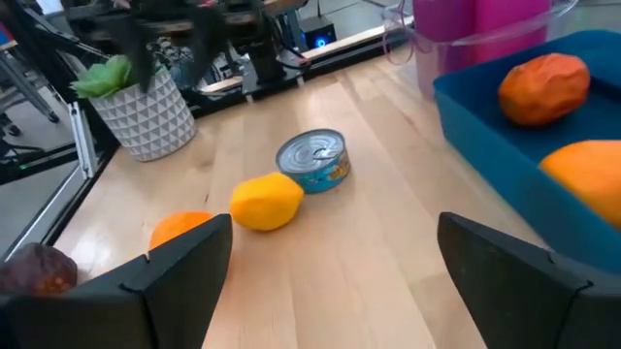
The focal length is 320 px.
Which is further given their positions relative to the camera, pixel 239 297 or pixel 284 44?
pixel 284 44

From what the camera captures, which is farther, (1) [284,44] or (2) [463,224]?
(1) [284,44]

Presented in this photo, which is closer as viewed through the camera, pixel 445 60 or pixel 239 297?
pixel 239 297

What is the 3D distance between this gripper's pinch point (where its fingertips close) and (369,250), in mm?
185

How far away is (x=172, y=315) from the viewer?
0.069 meters

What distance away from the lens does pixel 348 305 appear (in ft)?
0.811

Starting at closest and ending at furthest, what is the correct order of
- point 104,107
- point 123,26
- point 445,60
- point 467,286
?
point 467,286, point 123,26, point 445,60, point 104,107

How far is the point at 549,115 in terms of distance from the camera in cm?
31.0

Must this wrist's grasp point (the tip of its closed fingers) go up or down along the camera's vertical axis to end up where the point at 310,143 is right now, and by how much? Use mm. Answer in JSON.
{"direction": "up", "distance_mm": 53}

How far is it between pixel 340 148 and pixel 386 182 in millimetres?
64

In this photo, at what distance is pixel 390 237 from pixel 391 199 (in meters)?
0.049

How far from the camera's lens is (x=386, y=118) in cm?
44.1

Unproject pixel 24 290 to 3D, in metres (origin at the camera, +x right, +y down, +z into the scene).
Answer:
(-0.287, 0.120, 0.316)

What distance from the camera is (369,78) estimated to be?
1.849 ft

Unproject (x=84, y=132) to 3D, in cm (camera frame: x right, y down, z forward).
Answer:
(-42.3, -7.5, 59.0)

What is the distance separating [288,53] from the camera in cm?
64.1

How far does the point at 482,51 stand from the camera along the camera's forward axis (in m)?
0.349

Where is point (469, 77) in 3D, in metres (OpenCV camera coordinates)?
(0.180, -0.107, 0.353)

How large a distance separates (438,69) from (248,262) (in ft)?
1.021

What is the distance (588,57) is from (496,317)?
41.0cm

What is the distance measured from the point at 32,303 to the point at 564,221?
0.267 meters

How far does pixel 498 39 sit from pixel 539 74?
2.23 inches

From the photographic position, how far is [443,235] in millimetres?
104

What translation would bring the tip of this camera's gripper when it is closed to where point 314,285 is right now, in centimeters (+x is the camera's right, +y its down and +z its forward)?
(-0.6, 7.9, 16.0)

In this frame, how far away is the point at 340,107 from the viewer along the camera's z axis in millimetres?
508

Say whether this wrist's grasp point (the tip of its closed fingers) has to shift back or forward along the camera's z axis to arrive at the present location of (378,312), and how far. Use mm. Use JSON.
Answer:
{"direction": "forward", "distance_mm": 127}

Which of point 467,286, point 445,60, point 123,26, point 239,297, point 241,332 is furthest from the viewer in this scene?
point 445,60
